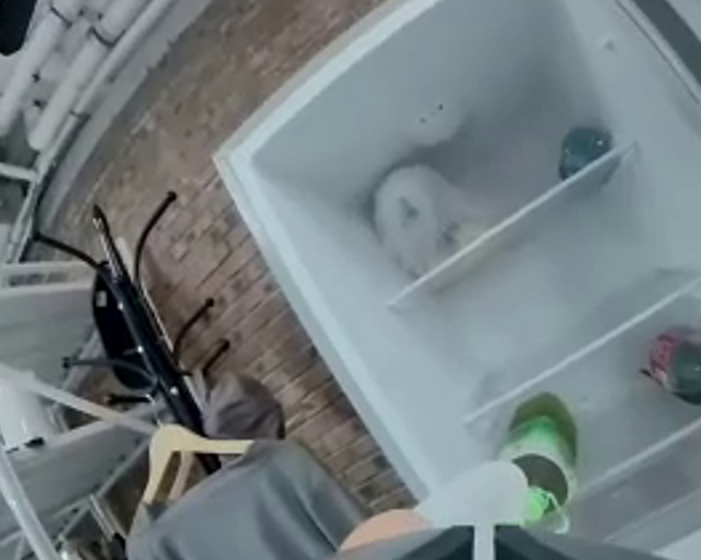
Which one is less deep in the scene, the spot at pixel 278,249 or the spot at pixel 291,358? Format: JSON
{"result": "spot at pixel 278,249"}
Which sits closer to the camera, the spot at pixel 307,252 or the spot at pixel 310,430, in this frame? Format: JSON
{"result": "spot at pixel 307,252"}
The spot at pixel 254,334 and the spot at pixel 430,12: which of them is farther from the lens? Format: JSON
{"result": "spot at pixel 254,334"}
distance from camera to the spot at pixel 502,89? Report lengths in inches. No need to be exact. Format: JSON
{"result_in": 23}
How distant is the spot at pixel 254,334 from the spot at pixel 310,430? Report lengths in inches. No need to be exact. Format: JSON
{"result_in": 13}
